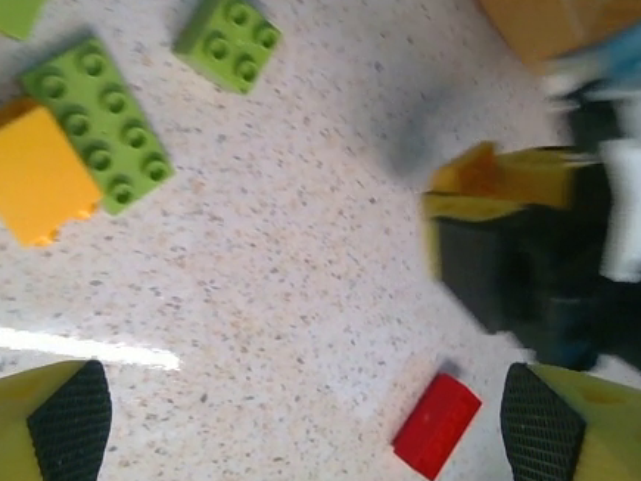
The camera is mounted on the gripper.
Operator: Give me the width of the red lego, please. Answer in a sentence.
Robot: The red lego is roughly 3.8cm across.
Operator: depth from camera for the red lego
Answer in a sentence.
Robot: The red lego appears at a camera distance of 37.9cm.
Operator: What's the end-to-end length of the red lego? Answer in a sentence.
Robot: Measured along its longest side, the red lego is about 6.2cm.
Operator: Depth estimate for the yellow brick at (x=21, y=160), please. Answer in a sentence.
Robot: From the lens, the yellow brick at (x=21, y=160) is about 18.4cm away.
